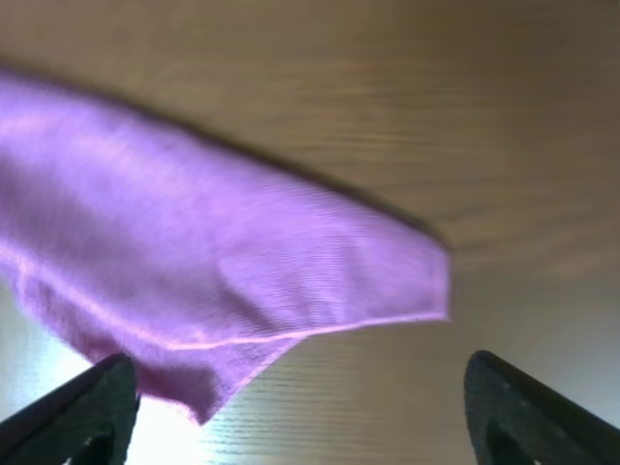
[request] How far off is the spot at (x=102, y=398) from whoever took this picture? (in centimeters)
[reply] Seen from the camera, the spot at (x=102, y=398) lies at a depth of 7.8 centimeters.
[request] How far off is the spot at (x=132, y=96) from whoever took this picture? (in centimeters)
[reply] Seen from the camera, the spot at (x=132, y=96) lies at a depth of 26.4 centimeters.
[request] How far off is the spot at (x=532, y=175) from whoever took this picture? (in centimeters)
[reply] Seen from the camera, the spot at (x=532, y=175) lies at a depth of 29.7 centimeters.
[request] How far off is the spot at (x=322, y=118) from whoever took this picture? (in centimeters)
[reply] Seen from the camera, the spot at (x=322, y=118) lies at a depth of 27.7 centimeters.
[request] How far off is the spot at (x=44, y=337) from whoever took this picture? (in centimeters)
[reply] Seen from the camera, the spot at (x=44, y=337) lies at a depth of 28.0 centimeters.
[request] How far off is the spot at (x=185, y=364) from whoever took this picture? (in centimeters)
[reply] Seen from the camera, the spot at (x=185, y=364) lies at a depth of 29.0 centimeters.
